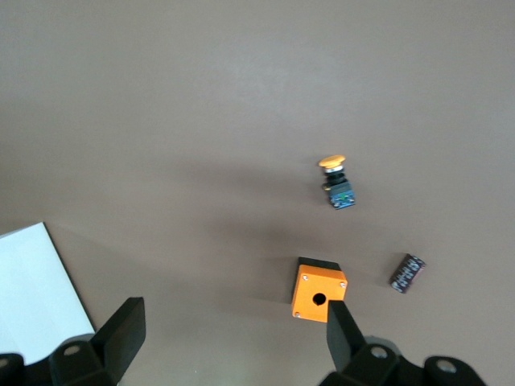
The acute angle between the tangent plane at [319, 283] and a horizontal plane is 2 deg.
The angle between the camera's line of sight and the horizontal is 77 deg.
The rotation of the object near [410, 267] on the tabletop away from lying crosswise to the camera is 60 deg.
